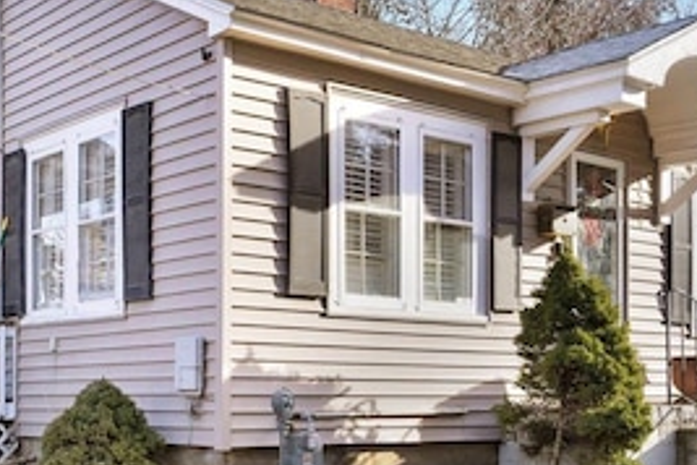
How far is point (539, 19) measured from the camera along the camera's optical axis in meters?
24.4

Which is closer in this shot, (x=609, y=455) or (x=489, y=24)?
(x=609, y=455)

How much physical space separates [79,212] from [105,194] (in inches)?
13.5

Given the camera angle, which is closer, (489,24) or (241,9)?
(241,9)

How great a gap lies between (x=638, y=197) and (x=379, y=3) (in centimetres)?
1249

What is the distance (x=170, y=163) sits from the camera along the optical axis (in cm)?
867

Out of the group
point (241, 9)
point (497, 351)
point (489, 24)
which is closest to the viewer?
point (241, 9)

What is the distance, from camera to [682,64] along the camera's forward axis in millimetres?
10234

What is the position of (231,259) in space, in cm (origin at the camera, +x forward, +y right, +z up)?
(815, -81, -19)

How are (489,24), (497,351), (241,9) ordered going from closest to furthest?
1. (241,9)
2. (497,351)
3. (489,24)

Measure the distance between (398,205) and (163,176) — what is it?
1.84m

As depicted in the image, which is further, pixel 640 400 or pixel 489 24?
pixel 489 24

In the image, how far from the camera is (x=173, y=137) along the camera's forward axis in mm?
8652

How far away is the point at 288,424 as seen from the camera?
8.27 metres

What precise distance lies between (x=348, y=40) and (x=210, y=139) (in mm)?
1266

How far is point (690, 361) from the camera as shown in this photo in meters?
10.6

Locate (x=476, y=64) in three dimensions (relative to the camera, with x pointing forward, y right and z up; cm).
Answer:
(1045, 108, 146)

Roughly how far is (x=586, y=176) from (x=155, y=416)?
4.62m

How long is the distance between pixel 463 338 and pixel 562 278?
1105 mm

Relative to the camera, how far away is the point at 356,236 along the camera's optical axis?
9.02m

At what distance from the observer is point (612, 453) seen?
8.79 m

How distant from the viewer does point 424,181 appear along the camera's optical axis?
9504 millimetres

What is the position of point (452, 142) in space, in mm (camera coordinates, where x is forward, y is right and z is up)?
(9758, 826, 731)
